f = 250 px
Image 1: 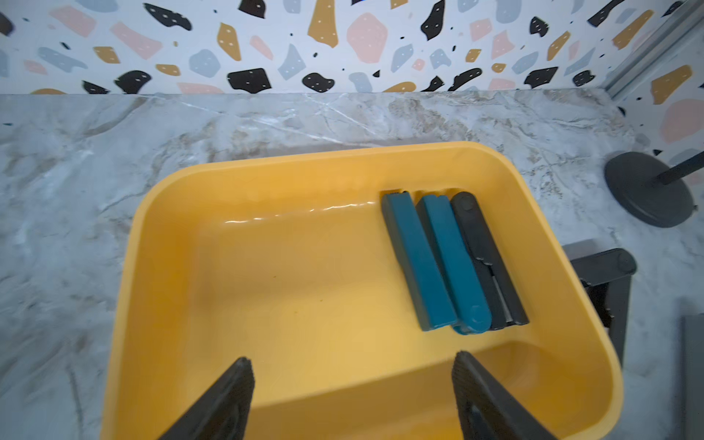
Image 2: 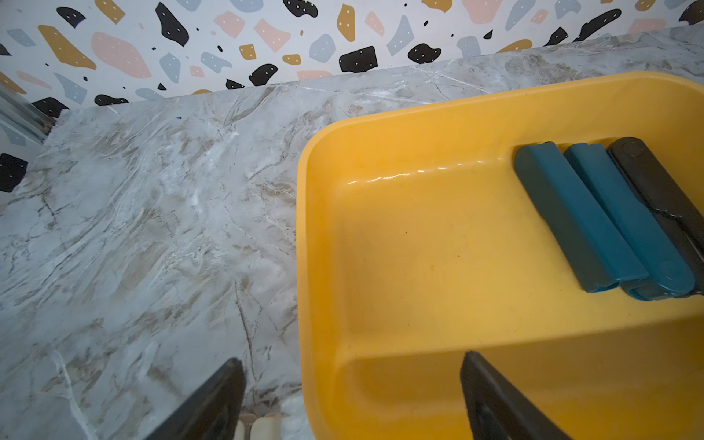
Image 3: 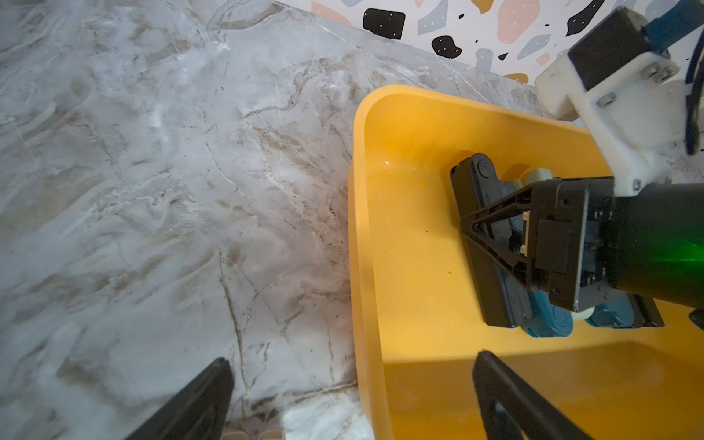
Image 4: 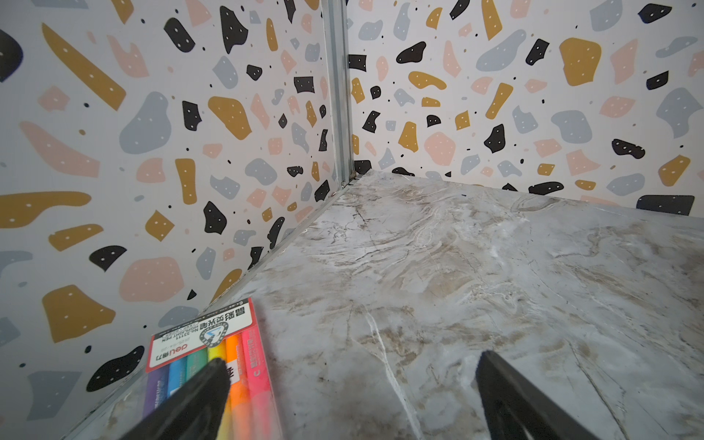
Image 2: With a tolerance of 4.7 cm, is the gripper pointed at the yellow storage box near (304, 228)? Yes
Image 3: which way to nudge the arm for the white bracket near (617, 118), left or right The white bracket near (617, 118)? right.
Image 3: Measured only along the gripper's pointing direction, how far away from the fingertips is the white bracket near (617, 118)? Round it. 7 cm along the approach axis.
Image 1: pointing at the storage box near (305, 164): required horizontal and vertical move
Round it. Move 4 cm to the left and 4 cm up to align with the storage box near (305, 164).
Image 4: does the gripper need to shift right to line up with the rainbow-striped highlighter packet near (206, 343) No
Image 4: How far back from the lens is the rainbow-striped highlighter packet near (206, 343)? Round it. Roughly 23 cm.
